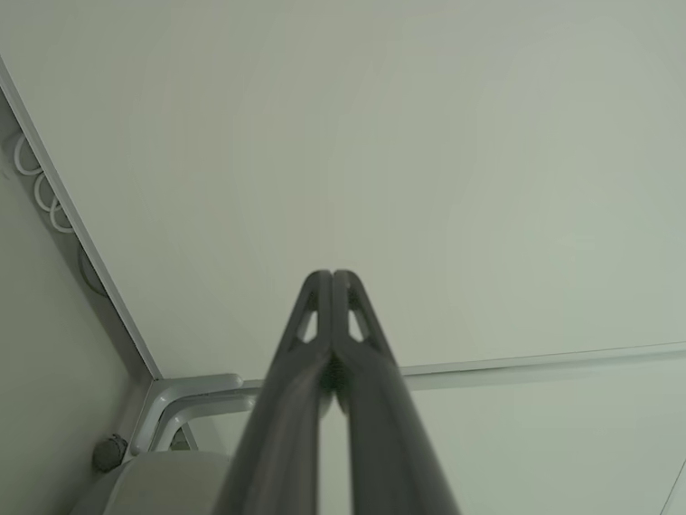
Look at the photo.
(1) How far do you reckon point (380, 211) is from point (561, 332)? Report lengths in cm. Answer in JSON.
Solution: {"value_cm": 44.0}
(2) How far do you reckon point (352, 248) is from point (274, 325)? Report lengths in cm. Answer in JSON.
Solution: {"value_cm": 22.1}
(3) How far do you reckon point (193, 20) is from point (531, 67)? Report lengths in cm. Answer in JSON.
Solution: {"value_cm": 43.1}
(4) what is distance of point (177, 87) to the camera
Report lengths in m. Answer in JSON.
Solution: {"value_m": 0.581}
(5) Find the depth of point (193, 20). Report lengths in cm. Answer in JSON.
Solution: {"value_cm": 53.6}
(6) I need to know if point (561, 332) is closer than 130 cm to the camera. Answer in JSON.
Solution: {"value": true}
